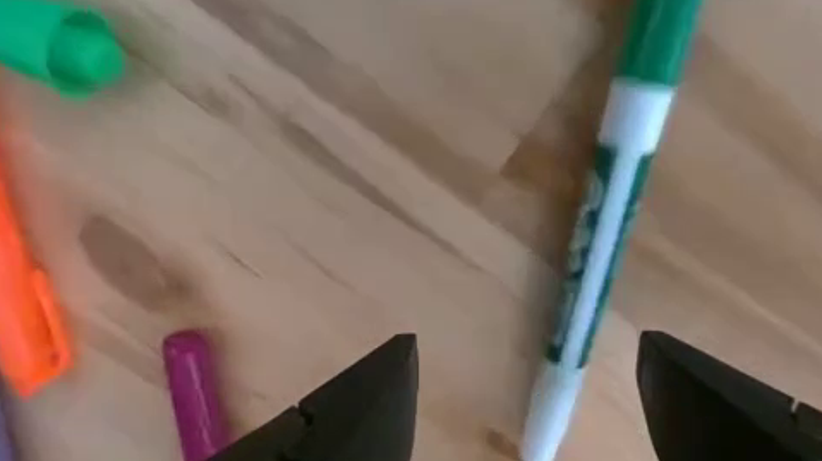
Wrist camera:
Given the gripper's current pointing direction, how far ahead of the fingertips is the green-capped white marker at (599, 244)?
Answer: 0.8 cm
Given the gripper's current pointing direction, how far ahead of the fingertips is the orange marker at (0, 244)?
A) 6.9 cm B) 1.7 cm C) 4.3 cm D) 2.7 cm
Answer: D) 2.7 cm
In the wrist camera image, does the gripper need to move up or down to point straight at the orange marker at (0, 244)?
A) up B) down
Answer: A) up
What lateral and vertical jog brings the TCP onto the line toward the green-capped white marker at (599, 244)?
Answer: right: 1.3 cm, then up: 2.0 cm
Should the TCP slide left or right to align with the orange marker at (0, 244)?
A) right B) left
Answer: B) left
